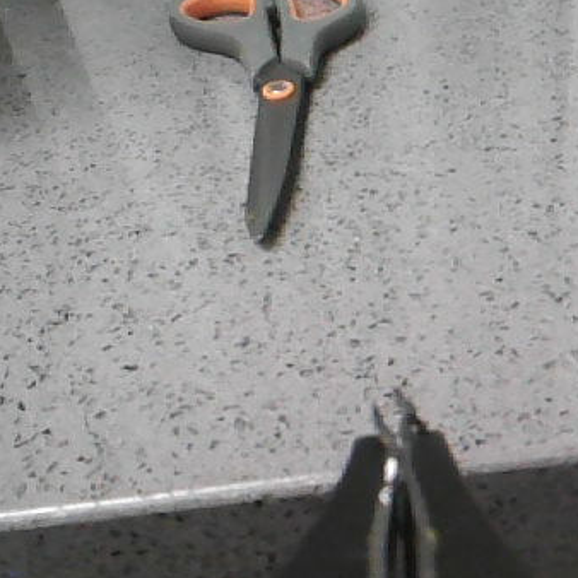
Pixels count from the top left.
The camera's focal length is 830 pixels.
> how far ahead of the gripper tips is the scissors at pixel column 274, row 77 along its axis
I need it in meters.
~0.207 meters
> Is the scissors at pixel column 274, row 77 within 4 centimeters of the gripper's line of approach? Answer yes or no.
no
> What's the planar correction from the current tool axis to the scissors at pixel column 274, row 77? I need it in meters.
left 0.043 meters and up 0.029 meters
